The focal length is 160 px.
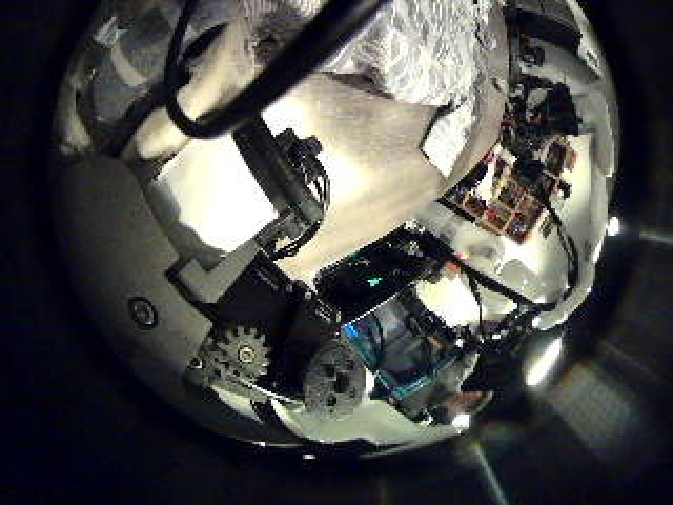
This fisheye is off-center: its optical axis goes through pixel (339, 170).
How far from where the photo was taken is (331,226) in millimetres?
209

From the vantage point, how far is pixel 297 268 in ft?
0.700

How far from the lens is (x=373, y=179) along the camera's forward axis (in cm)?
21.1

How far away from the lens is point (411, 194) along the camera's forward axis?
0.279 m

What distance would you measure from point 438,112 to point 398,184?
137 millimetres

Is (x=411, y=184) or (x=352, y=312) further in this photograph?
(x=352, y=312)

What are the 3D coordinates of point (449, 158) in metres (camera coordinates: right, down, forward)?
(0.229, -0.024, 0.290)

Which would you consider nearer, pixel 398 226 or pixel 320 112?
pixel 320 112

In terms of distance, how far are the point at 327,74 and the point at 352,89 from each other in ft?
0.097

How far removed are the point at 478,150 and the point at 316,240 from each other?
1.856 feet

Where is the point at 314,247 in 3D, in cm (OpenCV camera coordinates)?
(-3.5, 10.9, 21.1)

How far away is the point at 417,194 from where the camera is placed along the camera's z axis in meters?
0.293

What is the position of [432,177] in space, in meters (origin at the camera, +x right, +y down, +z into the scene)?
(0.191, 0.016, 0.298)

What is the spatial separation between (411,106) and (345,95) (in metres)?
0.101

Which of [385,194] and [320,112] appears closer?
[320,112]

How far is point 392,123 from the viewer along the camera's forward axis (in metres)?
0.186

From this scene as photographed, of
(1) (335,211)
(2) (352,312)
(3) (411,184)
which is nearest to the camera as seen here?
(1) (335,211)

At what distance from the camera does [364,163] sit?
0.191 metres

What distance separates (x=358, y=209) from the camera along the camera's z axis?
0.724ft

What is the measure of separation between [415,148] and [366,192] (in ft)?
0.338

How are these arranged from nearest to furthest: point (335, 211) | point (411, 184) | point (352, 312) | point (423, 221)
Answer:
point (335, 211), point (411, 184), point (352, 312), point (423, 221)

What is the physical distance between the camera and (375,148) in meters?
0.190

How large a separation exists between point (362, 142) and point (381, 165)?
5.0 cm
